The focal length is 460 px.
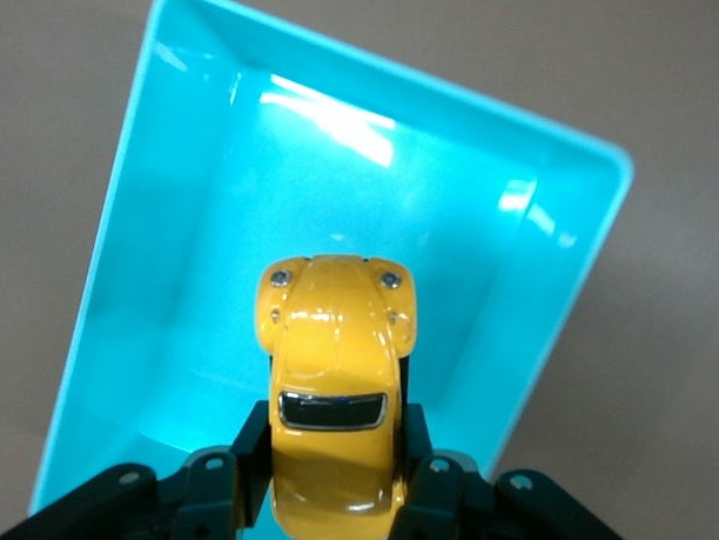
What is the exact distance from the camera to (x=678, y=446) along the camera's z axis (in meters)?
0.35

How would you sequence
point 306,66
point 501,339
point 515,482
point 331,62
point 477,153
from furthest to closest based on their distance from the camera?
1. point 477,153
2. point 501,339
3. point 306,66
4. point 331,62
5. point 515,482

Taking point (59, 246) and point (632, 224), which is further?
point (59, 246)

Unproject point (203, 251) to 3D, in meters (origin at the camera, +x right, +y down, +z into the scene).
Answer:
(-0.115, -0.014, 0.339)

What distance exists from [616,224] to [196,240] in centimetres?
30.4

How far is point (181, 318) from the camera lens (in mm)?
350

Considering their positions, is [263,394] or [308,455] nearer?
[308,455]

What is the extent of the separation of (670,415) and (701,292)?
0.10 metres

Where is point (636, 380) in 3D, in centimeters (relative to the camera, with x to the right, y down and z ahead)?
(21.1, 8.4, 34.1)

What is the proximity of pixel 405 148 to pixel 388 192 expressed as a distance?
3.2cm

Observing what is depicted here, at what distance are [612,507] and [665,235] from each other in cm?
22.1

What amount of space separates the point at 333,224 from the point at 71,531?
25.7 cm

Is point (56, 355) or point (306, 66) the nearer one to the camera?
point (306, 66)

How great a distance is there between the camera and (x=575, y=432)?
35.1 cm

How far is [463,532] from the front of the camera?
104 mm

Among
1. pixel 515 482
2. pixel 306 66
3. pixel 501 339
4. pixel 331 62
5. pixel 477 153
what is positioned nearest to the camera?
pixel 515 482

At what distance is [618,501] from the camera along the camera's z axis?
1.181 ft

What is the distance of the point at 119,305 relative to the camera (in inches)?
10.97

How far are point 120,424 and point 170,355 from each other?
0.06 m

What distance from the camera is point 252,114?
0.32 meters

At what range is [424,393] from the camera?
0.35m

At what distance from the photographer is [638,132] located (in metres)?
0.31

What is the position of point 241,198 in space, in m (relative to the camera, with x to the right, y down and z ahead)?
(-0.085, -0.052, 0.331)
